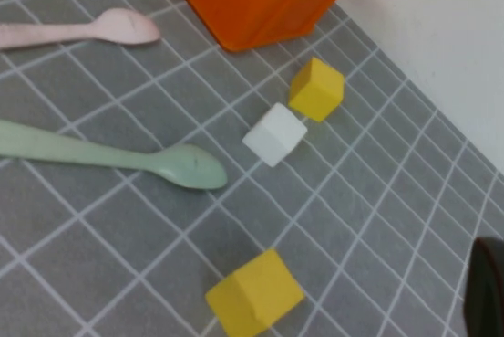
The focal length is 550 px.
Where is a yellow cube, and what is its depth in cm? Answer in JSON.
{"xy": [260, 291], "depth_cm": 30.9}
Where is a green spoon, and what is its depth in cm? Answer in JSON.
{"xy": [185, 165], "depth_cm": 35.8}
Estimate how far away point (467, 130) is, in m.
0.65
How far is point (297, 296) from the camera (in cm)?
32.2
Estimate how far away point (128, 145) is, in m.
0.36
